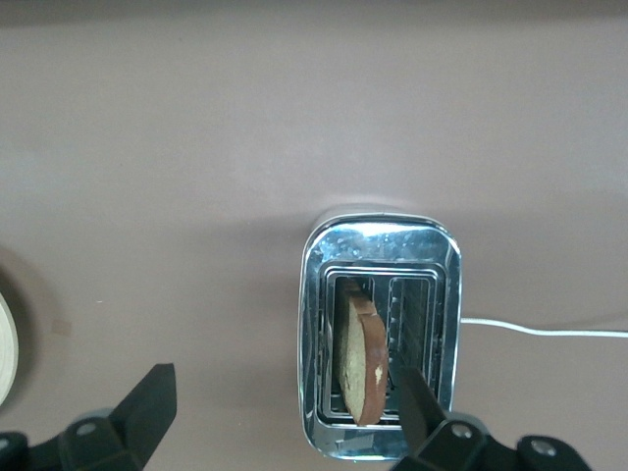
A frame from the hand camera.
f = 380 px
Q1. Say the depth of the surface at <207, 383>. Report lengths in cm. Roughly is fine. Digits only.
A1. 57

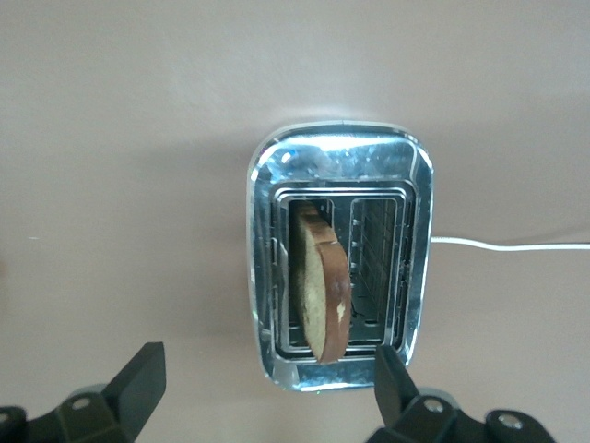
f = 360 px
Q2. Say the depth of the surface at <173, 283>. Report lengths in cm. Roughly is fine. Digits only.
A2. 50

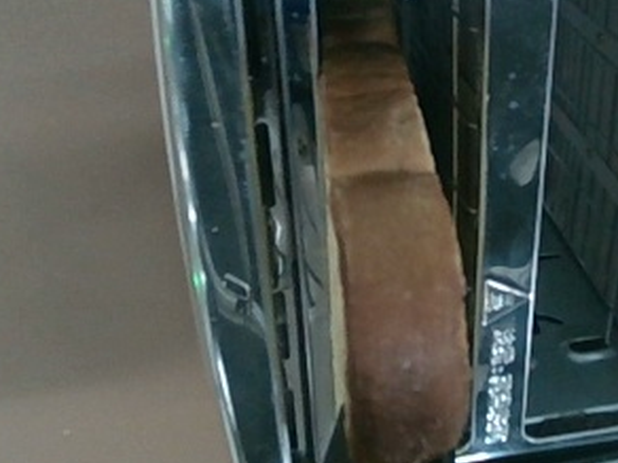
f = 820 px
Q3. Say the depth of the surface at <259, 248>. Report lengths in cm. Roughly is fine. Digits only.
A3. 19

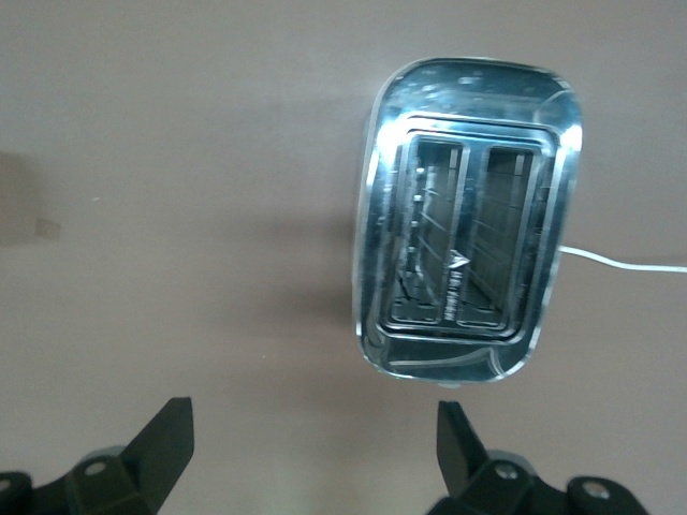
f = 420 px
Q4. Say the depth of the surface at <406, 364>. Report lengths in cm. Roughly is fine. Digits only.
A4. 34

